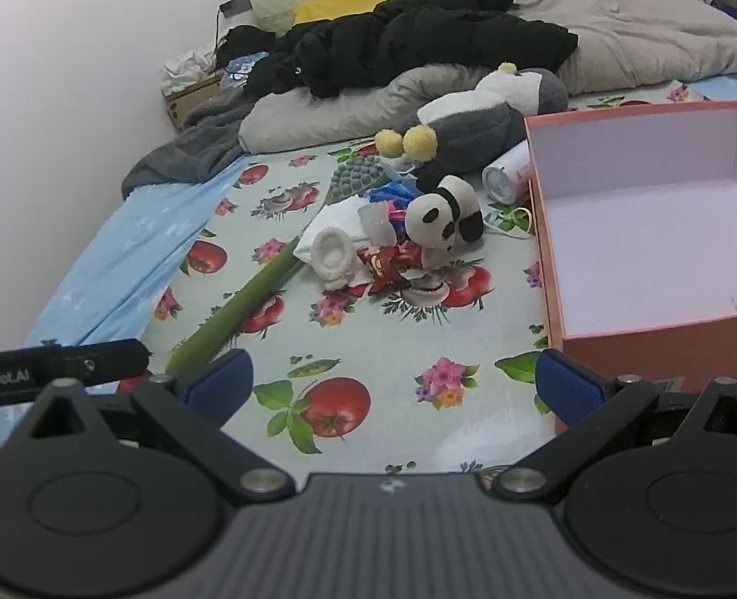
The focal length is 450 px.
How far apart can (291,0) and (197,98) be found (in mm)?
653

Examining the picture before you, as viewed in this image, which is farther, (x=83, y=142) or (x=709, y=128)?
(x=83, y=142)

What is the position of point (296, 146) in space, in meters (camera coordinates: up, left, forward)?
(0.315, 0.152, 0.872)

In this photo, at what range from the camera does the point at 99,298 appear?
70.1cm

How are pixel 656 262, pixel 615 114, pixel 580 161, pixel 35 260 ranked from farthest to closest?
1. pixel 35 260
2. pixel 580 161
3. pixel 615 114
4. pixel 656 262

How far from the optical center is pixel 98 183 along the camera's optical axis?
4.833ft

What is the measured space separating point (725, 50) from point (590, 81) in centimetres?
36.7

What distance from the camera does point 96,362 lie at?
16.0 centimetres

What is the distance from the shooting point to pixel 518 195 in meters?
0.538

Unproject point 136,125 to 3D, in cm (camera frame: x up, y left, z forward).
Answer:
(72.2, 102.8, 162.9)

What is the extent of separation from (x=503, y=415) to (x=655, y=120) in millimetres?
397

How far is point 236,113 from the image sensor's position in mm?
1089

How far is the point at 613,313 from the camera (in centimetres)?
37.8

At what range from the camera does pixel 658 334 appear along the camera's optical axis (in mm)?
228

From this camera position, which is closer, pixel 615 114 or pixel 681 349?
pixel 681 349

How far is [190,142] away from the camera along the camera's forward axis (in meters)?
1.047

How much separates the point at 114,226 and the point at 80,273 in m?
0.164

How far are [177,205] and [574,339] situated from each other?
0.832 m

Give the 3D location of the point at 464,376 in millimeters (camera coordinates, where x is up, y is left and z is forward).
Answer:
(-71, -86, 395)

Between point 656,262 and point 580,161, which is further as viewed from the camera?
point 580,161

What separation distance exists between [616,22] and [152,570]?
1150mm

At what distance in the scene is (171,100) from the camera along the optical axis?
1.820 metres

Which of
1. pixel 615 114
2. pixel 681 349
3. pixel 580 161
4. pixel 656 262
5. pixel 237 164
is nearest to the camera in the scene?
pixel 681 349
